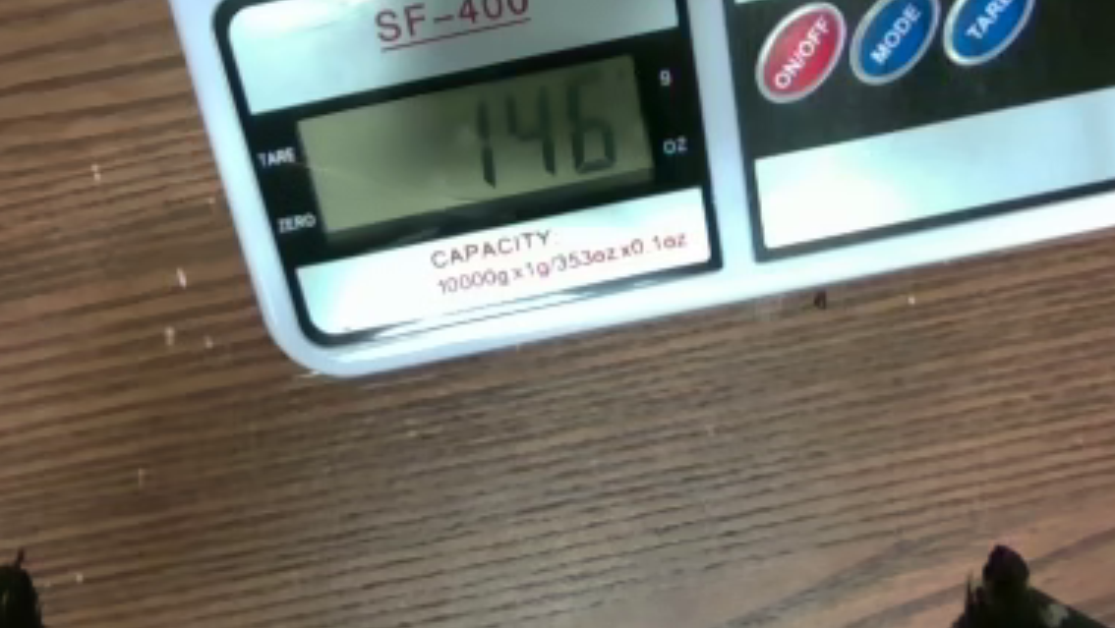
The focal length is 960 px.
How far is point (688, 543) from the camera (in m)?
0.18
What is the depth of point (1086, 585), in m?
0.18
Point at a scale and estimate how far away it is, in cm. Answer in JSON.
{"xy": [676, 33], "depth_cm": 14.2}
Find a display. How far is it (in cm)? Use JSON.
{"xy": [538, 134], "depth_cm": 14.7}
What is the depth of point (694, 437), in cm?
17.7
